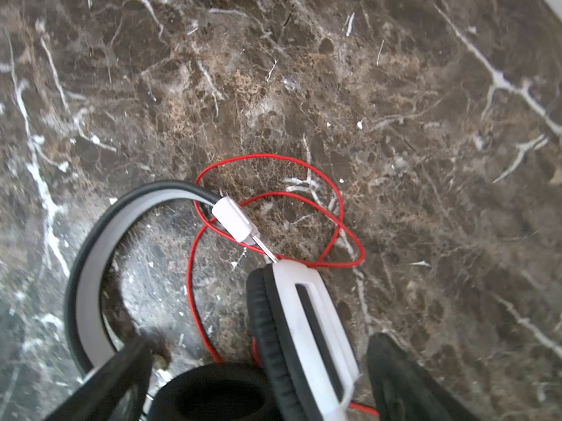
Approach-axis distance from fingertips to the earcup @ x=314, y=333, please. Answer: Around 37 millimeters.
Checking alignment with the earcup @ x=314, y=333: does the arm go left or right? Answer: Right.
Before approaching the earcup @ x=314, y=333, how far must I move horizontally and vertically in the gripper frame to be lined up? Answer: 33 millimeters to the right and 41 millimeters down.
